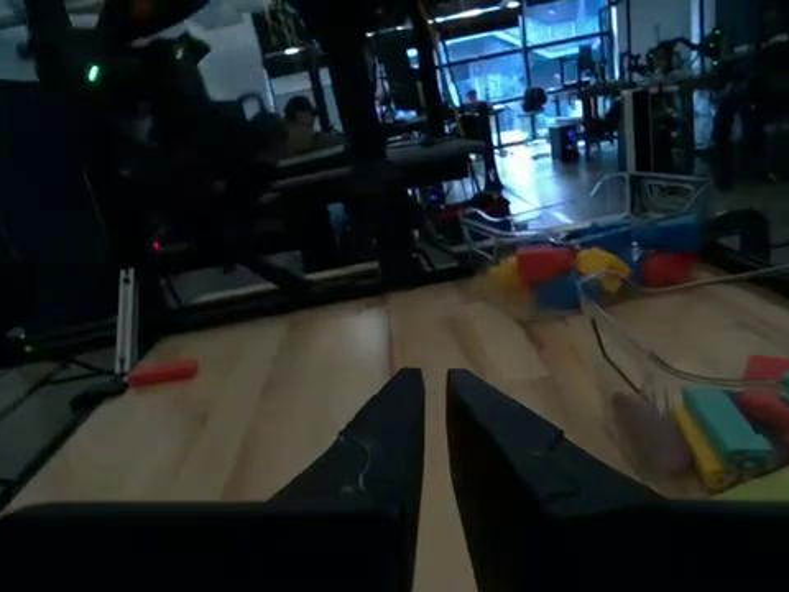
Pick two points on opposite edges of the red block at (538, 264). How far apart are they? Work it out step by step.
Physical size: about 6.0 cm
Endpoints: (518, 264), (574, 264)
Size in pixels = 574 - 518 = 56 px
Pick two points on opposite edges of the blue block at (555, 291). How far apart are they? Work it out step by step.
Physical size: about 4.6 cm
Endpoints: (533, 291), (576, 291)
Size in pixels = 576 - 533 = 43 px
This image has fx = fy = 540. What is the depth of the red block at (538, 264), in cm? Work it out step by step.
Depth = focal length * physical size / size in pixels = 540 * 6.0 / 56 = 57.9 cm
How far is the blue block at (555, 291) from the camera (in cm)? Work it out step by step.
Depth = focal length * physical size / size in pixels = 540 * 4.6 / 43 = 57.8 cm
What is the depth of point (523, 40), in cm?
394.8
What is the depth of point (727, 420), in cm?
31.5
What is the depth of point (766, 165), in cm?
424.8
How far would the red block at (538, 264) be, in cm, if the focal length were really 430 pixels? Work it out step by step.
Depth = focal length * physical size / size in pixels = 430 * 6.0 / 56 = 46.1 cm
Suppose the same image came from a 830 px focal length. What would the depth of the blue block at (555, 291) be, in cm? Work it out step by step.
Depth = focal length * physical size / size in pixels = 830 * 4.6 / 43 = 88.8 cm
